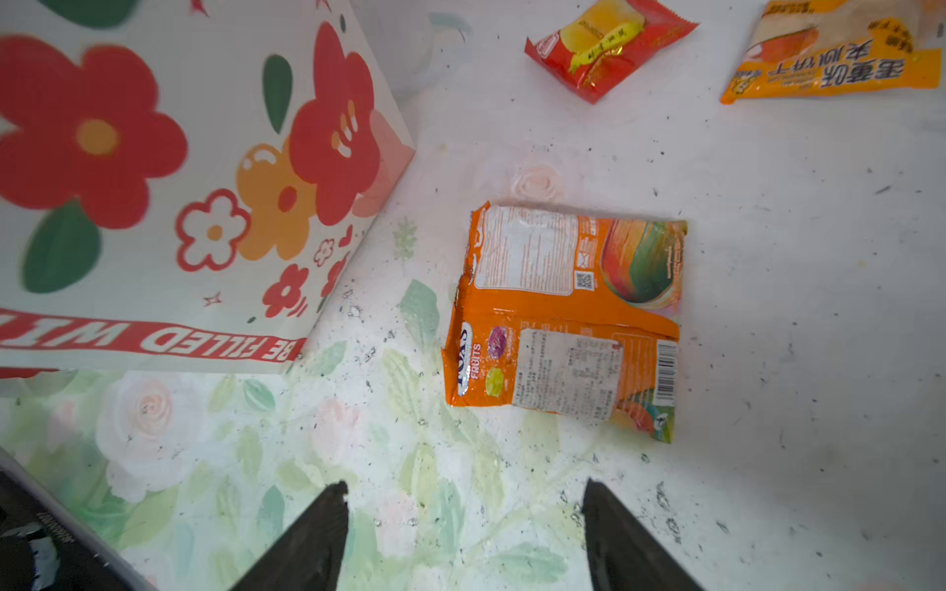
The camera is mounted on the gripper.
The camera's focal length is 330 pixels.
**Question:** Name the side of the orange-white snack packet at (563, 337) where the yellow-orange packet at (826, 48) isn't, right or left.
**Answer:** left

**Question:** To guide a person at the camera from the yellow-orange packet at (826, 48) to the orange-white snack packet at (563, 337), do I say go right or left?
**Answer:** left

